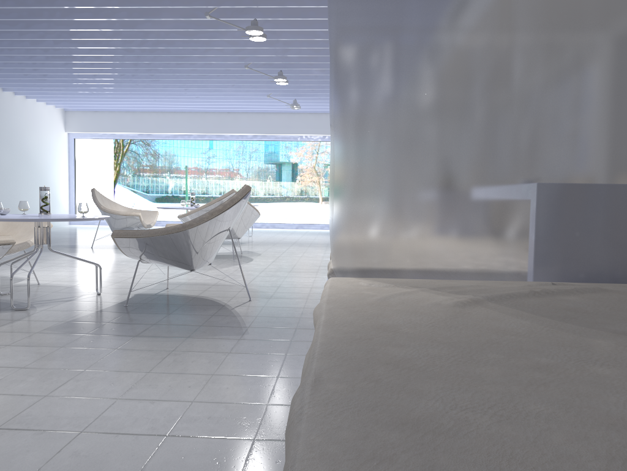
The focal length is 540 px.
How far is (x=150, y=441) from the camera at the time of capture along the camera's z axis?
4.93 feet

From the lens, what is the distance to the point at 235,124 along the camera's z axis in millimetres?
11485

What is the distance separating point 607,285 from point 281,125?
1007 centimetres

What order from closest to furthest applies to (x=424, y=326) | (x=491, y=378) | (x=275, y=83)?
(x=491, y=378) → (x=424, y=326) → (x=275, y=83)

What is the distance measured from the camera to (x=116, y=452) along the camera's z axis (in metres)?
1.43

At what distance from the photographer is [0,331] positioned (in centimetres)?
266

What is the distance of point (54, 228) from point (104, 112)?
2747mm

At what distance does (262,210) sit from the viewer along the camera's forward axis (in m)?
13.4

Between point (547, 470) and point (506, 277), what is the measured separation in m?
1.55

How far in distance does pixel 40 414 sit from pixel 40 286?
8.54ft

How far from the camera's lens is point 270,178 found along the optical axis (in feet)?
43.6

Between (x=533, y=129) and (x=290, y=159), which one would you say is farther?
(x=290, y=159)

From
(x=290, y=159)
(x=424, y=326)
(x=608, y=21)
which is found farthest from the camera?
(x=290, y=159)

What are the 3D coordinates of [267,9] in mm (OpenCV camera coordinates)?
(-461, -2252, 5420)

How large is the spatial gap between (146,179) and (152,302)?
10.6 metres

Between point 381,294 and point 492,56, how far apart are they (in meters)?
1.04

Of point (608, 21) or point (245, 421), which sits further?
point (608, 21)

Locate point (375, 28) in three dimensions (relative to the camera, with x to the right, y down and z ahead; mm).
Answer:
(227, -761, 2000)

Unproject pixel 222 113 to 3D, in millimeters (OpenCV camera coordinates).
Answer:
(-1923, -2570, 11482)

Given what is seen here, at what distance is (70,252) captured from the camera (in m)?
6.26

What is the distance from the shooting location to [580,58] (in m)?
1.96

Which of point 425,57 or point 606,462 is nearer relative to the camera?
point 606,462

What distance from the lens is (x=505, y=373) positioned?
0.88m
